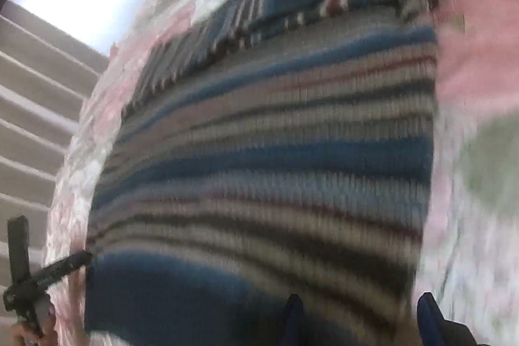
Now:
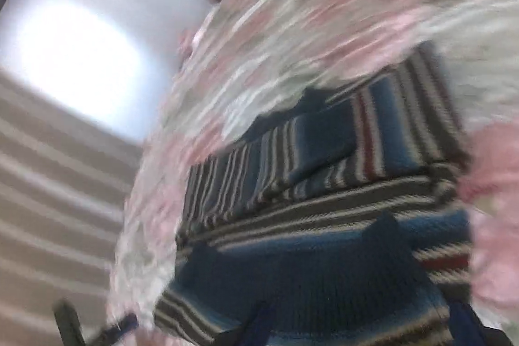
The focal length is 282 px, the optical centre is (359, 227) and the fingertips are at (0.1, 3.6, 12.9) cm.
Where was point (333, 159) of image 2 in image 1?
[297, 8]
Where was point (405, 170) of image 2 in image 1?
[370, 1]
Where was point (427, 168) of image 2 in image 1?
out of view
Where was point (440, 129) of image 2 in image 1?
out of view
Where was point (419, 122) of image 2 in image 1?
out of view
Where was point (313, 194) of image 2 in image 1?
[270, 36]
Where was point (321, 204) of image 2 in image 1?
[276, 41]
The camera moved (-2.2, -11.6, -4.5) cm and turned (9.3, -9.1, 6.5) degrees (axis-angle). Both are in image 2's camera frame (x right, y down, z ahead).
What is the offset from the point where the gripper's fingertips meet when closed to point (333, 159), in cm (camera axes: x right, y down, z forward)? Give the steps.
Same point in image 1: (297, 8)
Lens distortion: too large to triangulate
Depth by eye ≈ 33.9 cm
Right of the camera ≈ -3.2 cm
Down from the camera ≈ -8.4 cm
Offset = (right, down, depth) - fingertips = (-3.2, -8.4, 33.9) - (0.1, 3.6, 12.9) = (-3.3, -12.0, 21.0) cm
Would the fingertips close on that exact spot? no
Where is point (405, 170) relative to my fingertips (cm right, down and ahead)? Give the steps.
Same point in image 1: (370, 1)
Lens distortion: too large to triangulate
Depth by eye ≈ 27.0 cm
Right of the camera ≈ 4.5 cm
Down from the camera ≈ -5.6 cm
Offset = (right, down, depth) - fingertips = (4.5, -5.6, 27.0) - (0.1, 3.6, 12.9) = (4.4, -9.2, 14.1) cm
Would the fingertips close on that exact spot? no
